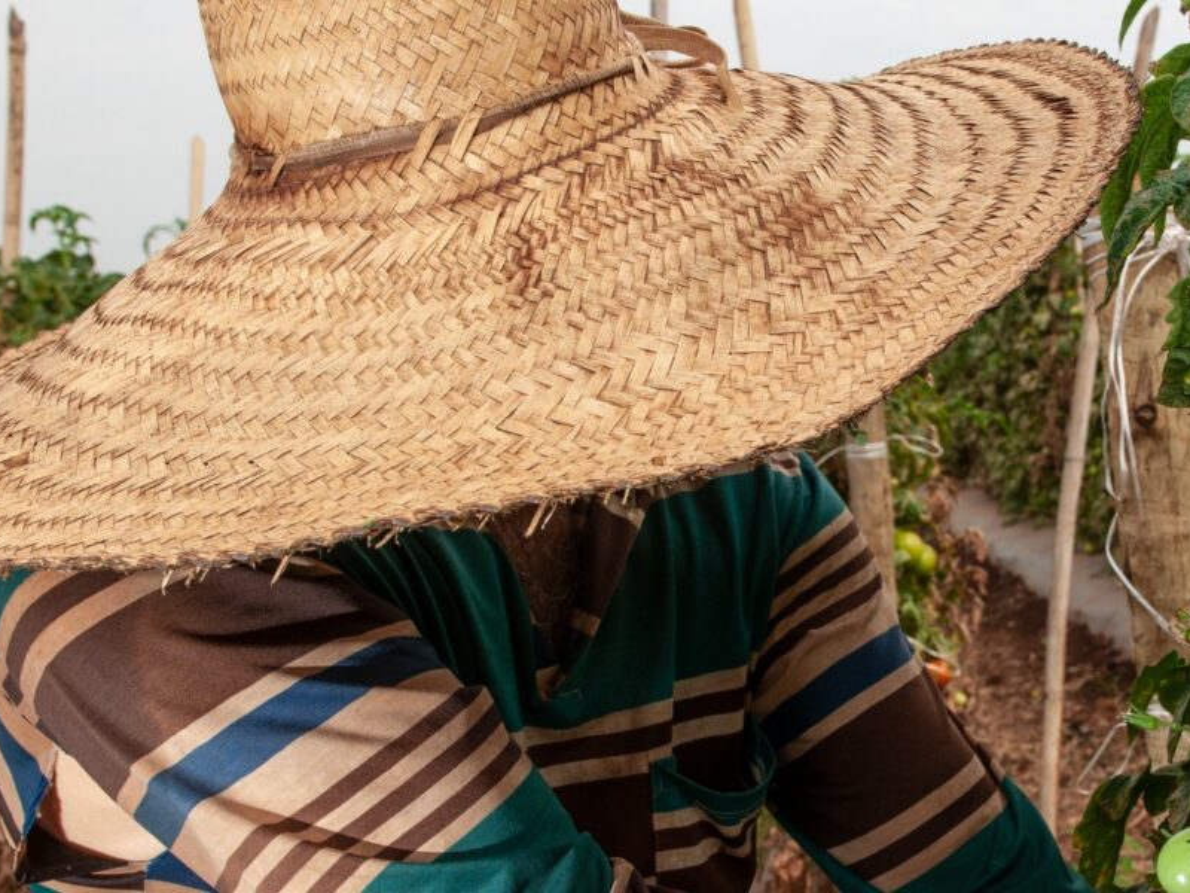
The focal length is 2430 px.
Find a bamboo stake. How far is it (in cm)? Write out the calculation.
Position in the image: (1068, 524)
Edges: (1053, 829), (1095, 240)
Size in pixels = sqrt((1095 - 1053)^2 + (829 - 240)^2) = 590 px
Physical size ≈ 57.8 cm
Depth = focal length * physical size / size in pixels = 2430 * 57.8 / 590 = 238.1 cm
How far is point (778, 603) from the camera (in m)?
1.49
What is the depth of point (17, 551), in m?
1.12
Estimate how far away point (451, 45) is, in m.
1.17
